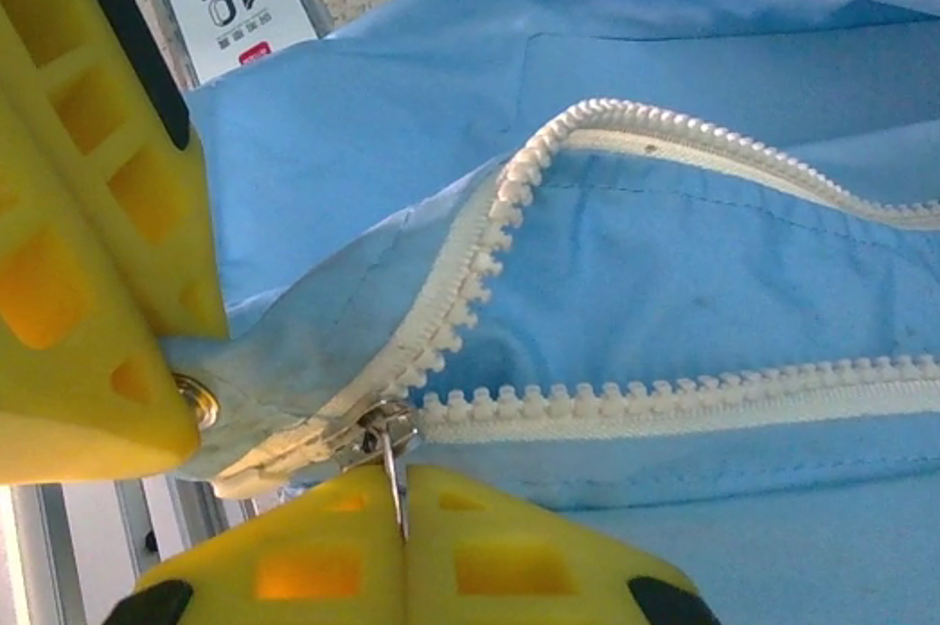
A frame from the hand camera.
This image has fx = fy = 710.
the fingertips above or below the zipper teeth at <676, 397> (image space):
below
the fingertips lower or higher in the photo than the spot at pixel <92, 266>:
lower
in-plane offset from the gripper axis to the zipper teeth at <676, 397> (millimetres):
right by 59 / down by 26
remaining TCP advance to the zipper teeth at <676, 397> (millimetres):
54
